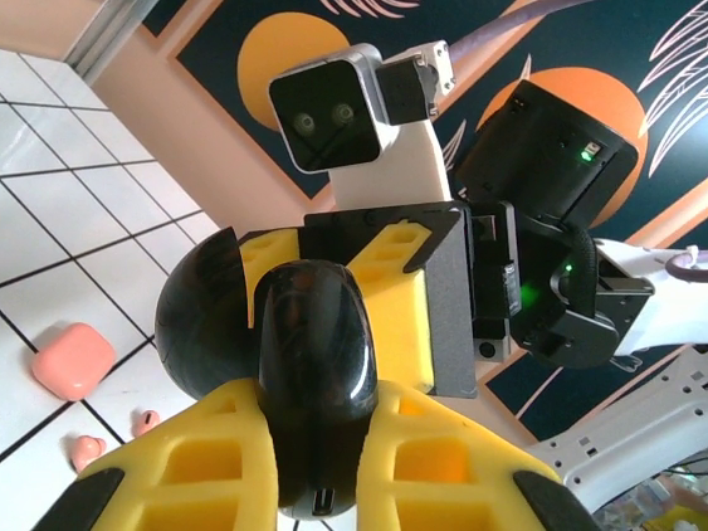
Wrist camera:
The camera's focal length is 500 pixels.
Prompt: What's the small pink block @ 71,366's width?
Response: About 5.1 cm

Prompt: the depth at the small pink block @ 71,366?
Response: About 33.5 cm

